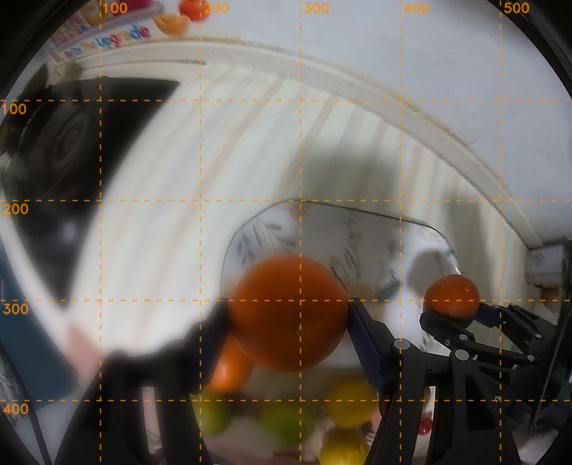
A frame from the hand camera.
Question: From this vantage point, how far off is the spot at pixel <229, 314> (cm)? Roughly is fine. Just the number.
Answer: 10

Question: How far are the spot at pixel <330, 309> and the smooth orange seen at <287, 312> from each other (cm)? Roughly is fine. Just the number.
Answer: 2

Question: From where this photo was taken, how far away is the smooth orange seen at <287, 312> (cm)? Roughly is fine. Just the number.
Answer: 9

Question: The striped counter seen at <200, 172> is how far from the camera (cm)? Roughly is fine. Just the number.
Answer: 23

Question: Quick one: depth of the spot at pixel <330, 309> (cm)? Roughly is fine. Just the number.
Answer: 10

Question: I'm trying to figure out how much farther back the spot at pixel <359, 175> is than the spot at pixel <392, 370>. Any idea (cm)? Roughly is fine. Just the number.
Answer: 19

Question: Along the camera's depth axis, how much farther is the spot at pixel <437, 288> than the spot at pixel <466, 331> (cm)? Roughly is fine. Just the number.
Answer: 4

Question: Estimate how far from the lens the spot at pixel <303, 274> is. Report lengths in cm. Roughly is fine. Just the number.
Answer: 10

